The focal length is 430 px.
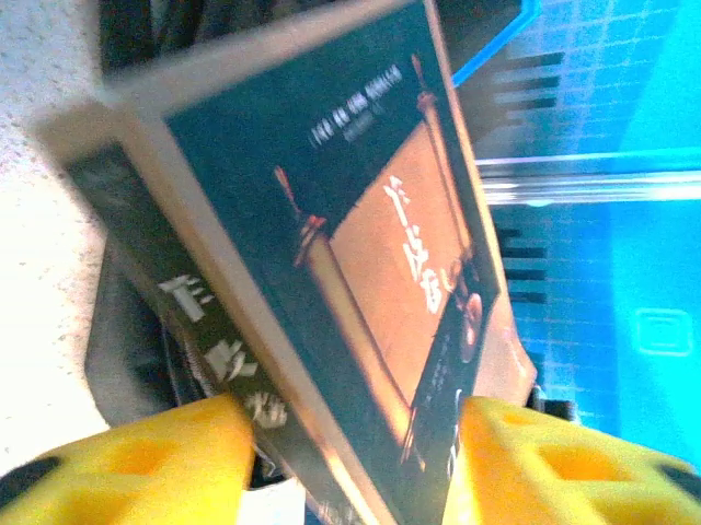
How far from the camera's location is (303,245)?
8.7 centimetres

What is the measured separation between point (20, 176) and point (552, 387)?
0.76 metres

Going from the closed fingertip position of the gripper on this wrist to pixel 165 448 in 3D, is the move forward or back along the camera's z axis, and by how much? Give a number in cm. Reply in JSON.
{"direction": "back", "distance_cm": 2.2}

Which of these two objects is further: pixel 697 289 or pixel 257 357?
pixel 697 289

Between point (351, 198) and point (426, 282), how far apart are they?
0.05 meters

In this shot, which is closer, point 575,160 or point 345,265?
point 345,265

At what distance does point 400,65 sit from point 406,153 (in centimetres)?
2.9

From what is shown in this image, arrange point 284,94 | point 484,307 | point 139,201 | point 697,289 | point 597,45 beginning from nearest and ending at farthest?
point 139,201
point 284,94
point 484,307
point 597,45
point 697,289

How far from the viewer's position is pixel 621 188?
76.1 centimetres

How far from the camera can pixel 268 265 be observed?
0.256 ft

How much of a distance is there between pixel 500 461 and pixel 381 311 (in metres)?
0.05

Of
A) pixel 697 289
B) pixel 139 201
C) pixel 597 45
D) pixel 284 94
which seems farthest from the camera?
pixel 697 289

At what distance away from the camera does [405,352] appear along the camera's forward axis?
0.12 meters

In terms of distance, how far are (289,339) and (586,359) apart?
0.77 m

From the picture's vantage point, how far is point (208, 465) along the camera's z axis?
0.07 m

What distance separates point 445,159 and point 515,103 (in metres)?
0.54

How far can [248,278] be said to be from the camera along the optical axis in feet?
0.24

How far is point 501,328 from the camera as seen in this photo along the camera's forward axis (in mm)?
213

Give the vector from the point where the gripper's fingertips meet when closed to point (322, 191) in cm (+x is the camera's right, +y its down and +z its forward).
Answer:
(-0.7, -5.0, 0.2)

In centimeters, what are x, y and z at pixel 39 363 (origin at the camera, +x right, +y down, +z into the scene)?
(-16.5, 5.4, 22.4)

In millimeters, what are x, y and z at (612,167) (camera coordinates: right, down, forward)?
(463, -166, 745)

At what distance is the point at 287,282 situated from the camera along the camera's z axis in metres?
0.08

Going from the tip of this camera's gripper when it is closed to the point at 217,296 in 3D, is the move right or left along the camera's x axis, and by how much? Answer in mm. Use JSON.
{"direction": "left", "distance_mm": 24}

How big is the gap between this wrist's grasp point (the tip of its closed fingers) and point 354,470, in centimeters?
1.4

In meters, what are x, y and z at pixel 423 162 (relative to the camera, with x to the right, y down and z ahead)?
(0.025, -0.035, 0.148)

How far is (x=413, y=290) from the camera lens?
0.13 meters

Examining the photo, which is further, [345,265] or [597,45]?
[597,45]
